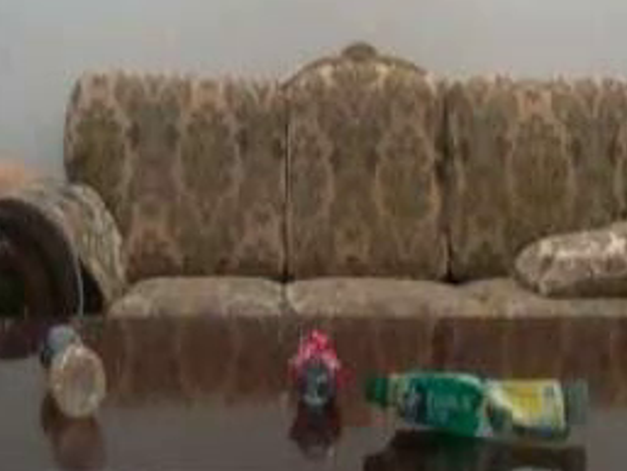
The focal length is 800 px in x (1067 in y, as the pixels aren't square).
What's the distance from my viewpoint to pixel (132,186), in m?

That's 2.555 m.

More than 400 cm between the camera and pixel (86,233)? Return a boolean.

False

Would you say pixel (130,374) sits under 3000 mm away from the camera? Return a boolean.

True

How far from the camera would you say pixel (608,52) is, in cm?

Around 298.7 cm.

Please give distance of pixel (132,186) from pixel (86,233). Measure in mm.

My estimate is 389 mm.

